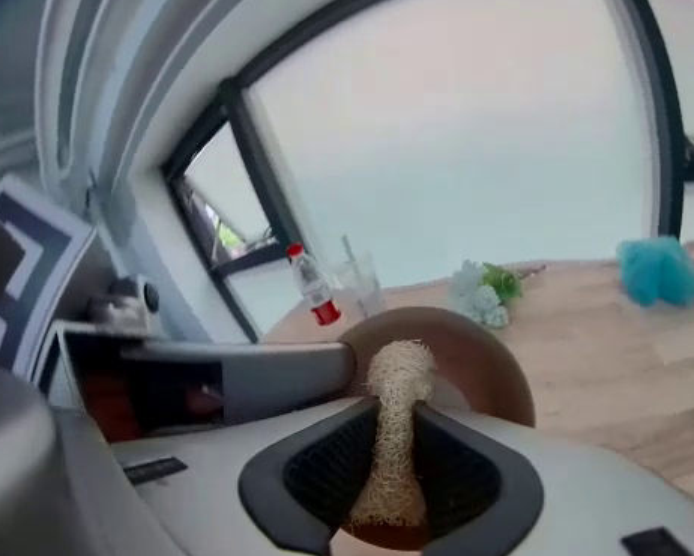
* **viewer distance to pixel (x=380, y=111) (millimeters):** 731
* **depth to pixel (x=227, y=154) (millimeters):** 1163
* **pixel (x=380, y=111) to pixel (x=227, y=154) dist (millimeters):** 904
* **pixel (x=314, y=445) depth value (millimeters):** 67
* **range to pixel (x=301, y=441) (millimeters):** 68
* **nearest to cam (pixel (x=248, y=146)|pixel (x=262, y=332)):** pixel (x=248, y=146)
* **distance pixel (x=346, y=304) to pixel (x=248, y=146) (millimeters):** 871
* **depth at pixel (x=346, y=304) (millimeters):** 647
